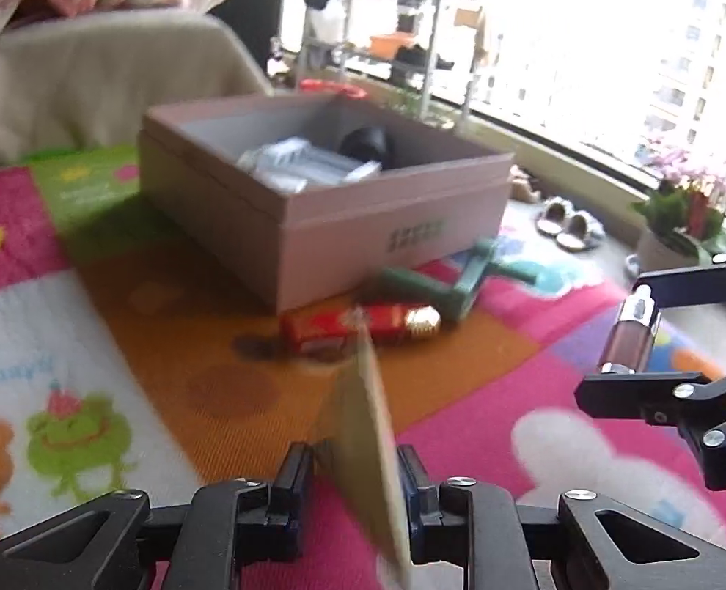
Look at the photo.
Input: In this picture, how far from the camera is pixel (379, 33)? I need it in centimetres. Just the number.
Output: 254.0
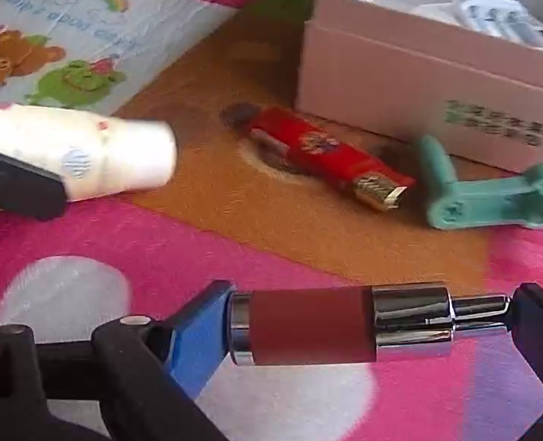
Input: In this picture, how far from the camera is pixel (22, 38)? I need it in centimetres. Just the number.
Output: 33.0
